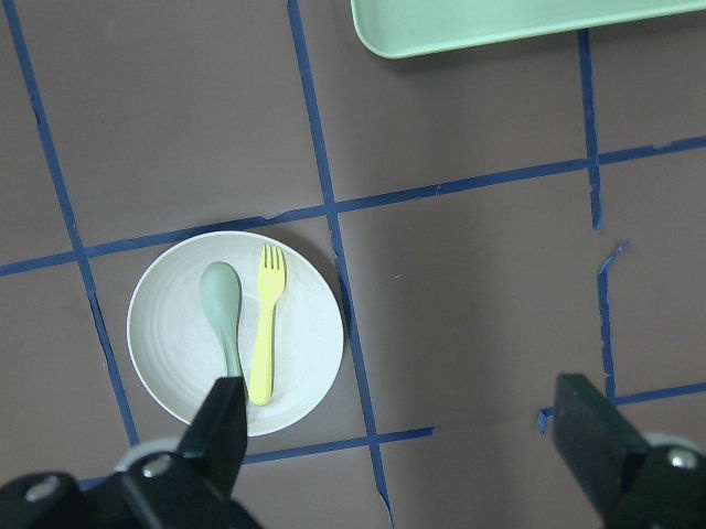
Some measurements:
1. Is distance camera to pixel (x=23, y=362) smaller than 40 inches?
yes
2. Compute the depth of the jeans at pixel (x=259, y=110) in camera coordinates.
not in view
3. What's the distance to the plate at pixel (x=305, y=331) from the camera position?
about 19.6 inches
